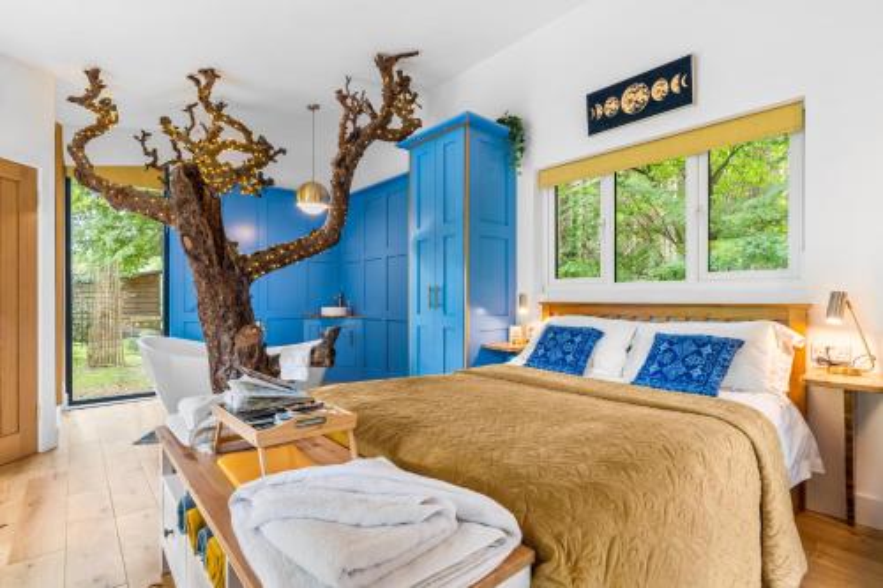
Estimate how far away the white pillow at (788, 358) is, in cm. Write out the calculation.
Edges: (783, 324), (787, 394)
Physical span ≈ 34.1 cm
Span in pixels = sqrt((787 - 783)^2 + (394 - 324)^2) = 70 px
Focal length ≈ 490 px
Distance = focal length * physical span / span in pixels = 490 * 34.1 / 70 = 238.7 cm
